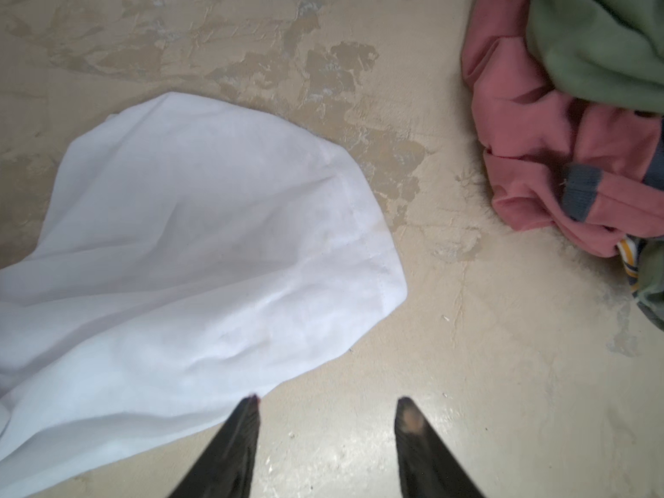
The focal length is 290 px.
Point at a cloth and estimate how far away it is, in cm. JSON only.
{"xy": [211, 270], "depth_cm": 20.5}
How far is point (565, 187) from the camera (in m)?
0.190
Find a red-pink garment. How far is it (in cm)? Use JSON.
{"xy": [541, 130], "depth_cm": 20.3}
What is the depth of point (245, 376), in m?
0.185
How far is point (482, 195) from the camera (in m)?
0.239
